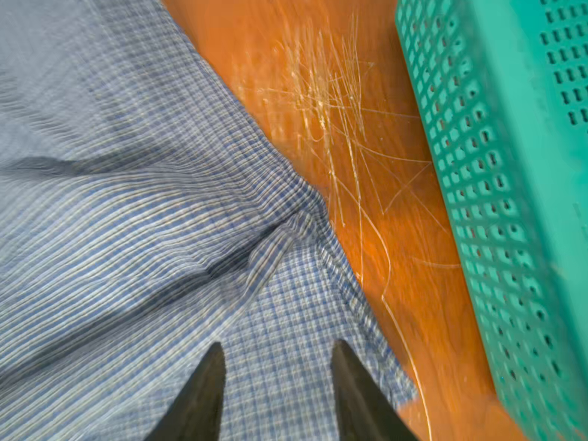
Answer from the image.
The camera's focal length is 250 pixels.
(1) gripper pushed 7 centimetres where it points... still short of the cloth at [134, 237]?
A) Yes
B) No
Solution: A) Yes
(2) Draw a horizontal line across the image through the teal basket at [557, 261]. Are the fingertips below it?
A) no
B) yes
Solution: B) yes
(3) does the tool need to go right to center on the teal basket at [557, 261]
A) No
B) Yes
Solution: B) Yes
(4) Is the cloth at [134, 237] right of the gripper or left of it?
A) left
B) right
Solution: A) left
